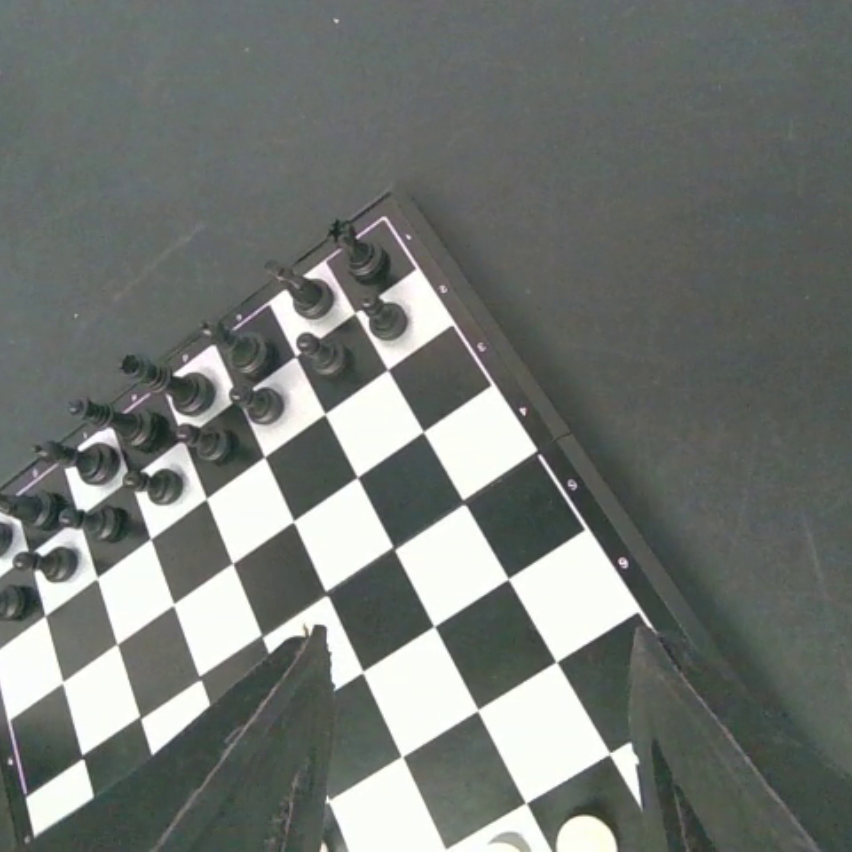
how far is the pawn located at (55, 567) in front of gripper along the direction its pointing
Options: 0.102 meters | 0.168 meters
0.168 meters
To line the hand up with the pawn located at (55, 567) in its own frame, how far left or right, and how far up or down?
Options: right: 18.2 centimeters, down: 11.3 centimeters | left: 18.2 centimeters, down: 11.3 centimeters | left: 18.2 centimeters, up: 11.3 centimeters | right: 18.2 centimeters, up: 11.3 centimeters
left: 18.2 centimeters, down: 11.3 centimeters
